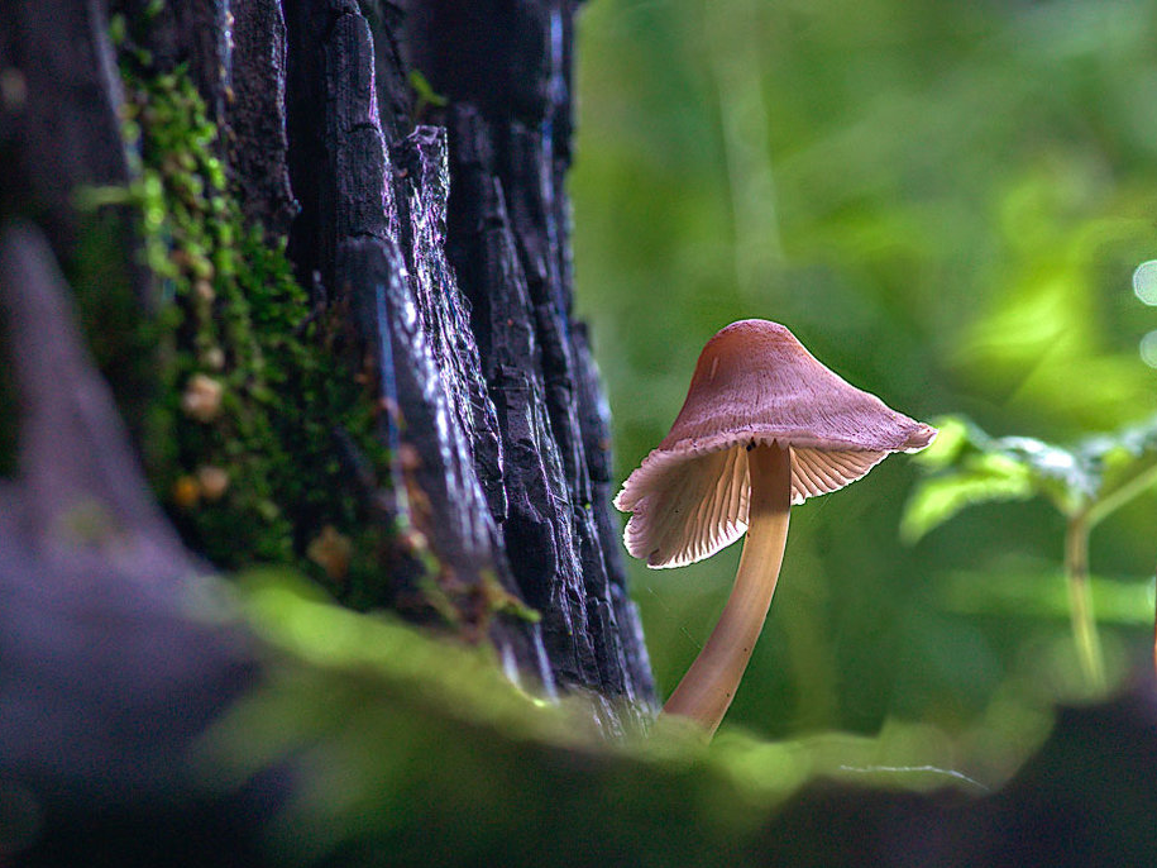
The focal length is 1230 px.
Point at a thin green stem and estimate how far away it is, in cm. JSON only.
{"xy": [1083, 600], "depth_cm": 20.5}
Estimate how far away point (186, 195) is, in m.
0.11
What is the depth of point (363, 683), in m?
0.09
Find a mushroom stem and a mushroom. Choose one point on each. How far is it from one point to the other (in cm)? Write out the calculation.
Mushroom stem: at (744, 597), depth: about 15.6 cm
Mushroom: at (750, 481), depth: about 17.3 cm
Offset in the image plane: about 1.5 cm
Depth offset = 17.3 - 15.6 = 1.7 cm
Total distance = sqrt(offset in the image plane^2 + depth offset^2) = sqrt(1.5^2 + 1.7^2) = 2.3 cm
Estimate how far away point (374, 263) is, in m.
0.12
